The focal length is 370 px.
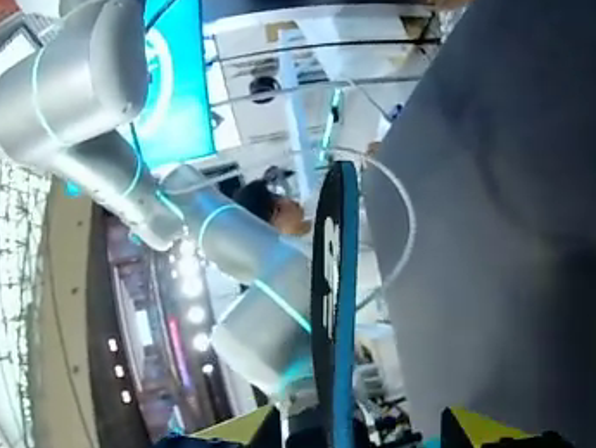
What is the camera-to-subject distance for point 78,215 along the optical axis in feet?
19.271

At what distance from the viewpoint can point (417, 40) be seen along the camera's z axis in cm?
171.4

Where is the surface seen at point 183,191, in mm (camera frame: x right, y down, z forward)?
(-166, -50, 514)

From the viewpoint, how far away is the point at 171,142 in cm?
128.7

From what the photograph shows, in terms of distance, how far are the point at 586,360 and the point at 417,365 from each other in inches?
22.43

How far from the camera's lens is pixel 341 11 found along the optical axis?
66.74 inches

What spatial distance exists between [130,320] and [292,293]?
6.897 meters

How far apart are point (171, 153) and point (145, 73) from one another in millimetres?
997

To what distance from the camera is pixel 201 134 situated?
1.301 meters

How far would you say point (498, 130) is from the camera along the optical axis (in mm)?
356

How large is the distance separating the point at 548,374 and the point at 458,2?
177.8 cm

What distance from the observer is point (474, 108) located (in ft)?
1.299

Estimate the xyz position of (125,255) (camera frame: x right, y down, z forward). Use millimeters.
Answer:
(-3294, 486, 6369)

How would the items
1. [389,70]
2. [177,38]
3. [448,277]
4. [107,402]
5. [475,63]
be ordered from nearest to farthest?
[475,63], [448,277], [177,38], [389,70], [107,402]

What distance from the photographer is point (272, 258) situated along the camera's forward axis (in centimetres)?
44.4

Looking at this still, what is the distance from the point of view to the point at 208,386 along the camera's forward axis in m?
6.294

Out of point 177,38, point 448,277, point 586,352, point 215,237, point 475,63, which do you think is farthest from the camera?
point 177,38

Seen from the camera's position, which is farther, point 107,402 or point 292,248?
point 107,402

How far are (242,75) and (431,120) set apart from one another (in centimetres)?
344.4

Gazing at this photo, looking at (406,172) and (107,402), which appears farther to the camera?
(107,402)

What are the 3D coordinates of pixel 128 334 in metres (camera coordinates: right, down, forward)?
(-3.313, 1.961, 6.241)

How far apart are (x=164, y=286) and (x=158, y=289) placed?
157 mm

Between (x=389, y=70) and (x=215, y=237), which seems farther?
(x=389, y=70)
